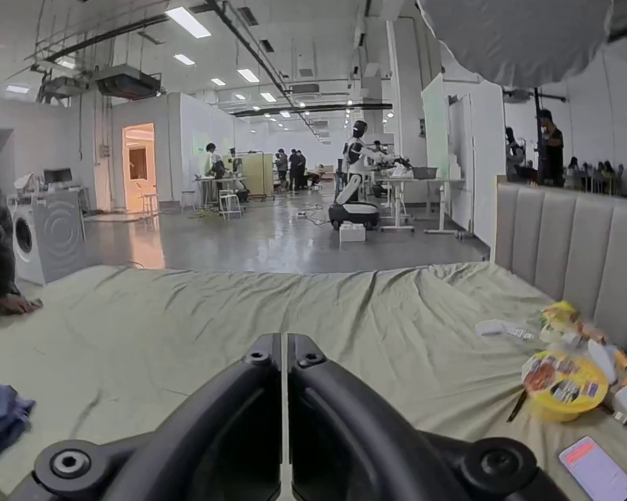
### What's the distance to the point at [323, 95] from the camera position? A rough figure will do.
roughly 7.3 m

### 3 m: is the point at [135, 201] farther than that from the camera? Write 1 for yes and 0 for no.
1

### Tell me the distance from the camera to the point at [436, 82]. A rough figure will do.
roughly 3.7 m

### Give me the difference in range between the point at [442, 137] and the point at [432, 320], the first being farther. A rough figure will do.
roughly 2.9 m

